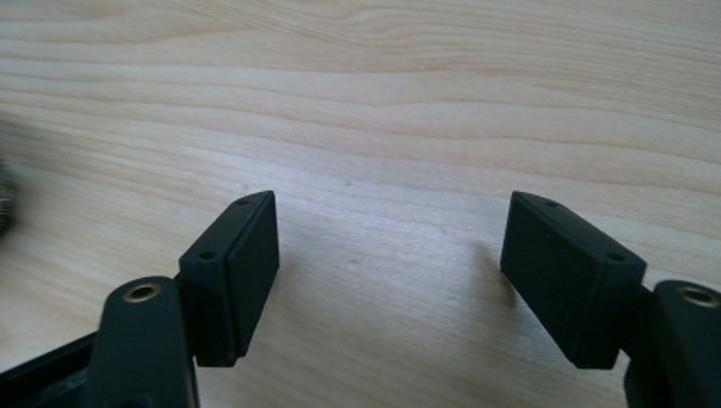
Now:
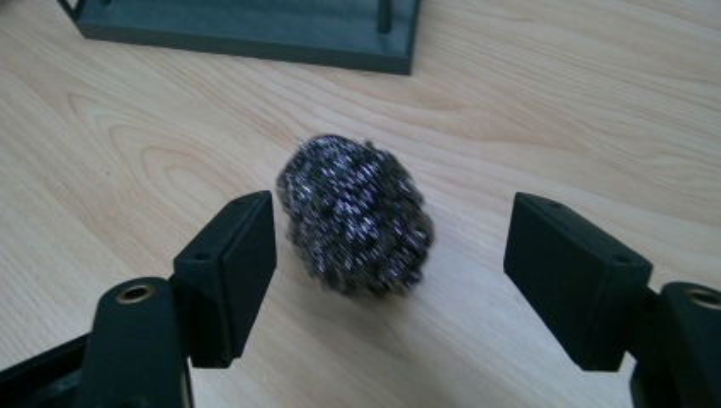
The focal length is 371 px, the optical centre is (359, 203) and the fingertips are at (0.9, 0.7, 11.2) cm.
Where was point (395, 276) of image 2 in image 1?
out of view
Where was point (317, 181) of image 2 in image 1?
out of view
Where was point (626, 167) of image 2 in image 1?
[320, 32]
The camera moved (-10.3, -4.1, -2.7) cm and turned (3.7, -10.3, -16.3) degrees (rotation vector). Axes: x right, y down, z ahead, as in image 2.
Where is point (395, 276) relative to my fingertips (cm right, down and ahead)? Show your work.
Match in image 1: out of view, so can't triangulate
Estimated depth: about 12.7 cm
Right of the camera = (x - centre x) * depth / focal length = (395 - 359) * 12.7 / 371 = 1.2 cm
Down from the camera = (y - centre y) * depth / focal length = (276 - 203) * 12.7 / 371 = 2.5 cm
From the fingertips = (right, down, depth) - fingertips = (1.2, 2.5, 12.7) - (0.9, 0.7, 11.2) = (0.3, 1.8, 1.5) cm
Between the fingers? no
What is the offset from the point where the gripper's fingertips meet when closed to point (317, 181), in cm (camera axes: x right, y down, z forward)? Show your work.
Match in image 1: out of view, so can't triangulate
Estimated depth: about 12.9 cm
Right of the camera = (x - centre x) * depth / focal length = (317 - 359) * 12.9 / 371 = -1.5 cm
Down from the camera = (y - centre y) * depth / focal length = (181 - 203) * 12.9 / 371 = -0.8 cm
From the fingertips = (right, down, depth) - fingertips = (-1.5, -0.8, 12.9) - (0.9, 0.7, 11.2) = (-2.4, -1.5, 1.7) cm
Between the fingers? no
